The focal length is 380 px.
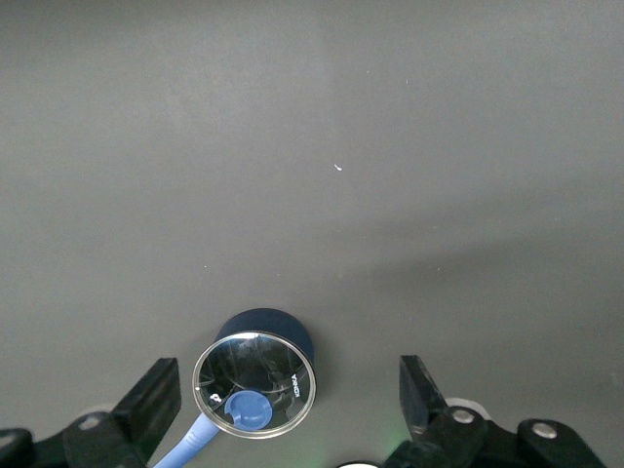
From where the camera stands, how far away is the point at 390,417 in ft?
2.059

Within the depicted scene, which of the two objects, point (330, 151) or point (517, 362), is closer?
point (330, 151)

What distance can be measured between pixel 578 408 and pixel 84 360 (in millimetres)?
812

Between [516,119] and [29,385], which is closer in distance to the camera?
[516,119]

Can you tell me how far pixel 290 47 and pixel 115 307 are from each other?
45.8cm

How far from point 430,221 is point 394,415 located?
0.332 meters

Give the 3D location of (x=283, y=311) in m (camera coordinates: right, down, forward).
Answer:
(-0.049, 0.112, 0.579)

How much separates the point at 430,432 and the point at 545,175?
530 millimetres

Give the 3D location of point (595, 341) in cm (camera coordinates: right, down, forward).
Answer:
(44.0, 16.3, 58.8)

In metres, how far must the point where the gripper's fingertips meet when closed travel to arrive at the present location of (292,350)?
0.360

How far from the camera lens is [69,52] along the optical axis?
1.602 ft

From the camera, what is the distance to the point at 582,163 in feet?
1.699

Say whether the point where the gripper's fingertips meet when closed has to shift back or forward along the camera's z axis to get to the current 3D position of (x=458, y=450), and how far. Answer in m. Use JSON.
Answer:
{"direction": "back", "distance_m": 0.074}

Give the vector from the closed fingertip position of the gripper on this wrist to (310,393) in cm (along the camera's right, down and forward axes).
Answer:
(0.4, 15.4, 35.9)

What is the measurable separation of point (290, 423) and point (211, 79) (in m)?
0.483

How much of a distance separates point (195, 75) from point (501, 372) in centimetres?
63.8

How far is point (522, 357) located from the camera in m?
0.596

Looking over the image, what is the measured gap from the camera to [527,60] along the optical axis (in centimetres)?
48.5

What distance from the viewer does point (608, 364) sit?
1.961ft

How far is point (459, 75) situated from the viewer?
491mm

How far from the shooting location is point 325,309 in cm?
57.8

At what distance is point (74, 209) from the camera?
54.1 cm

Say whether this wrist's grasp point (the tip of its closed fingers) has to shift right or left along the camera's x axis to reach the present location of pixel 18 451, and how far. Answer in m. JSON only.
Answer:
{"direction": "left", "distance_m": 0.064}

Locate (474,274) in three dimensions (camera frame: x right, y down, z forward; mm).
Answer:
(237, 54, 562)

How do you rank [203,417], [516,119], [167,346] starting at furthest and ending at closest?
[167,346]
[203,417]
[516,119]

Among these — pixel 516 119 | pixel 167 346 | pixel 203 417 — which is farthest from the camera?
pixel 167 346

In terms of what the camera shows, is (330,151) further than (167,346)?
No
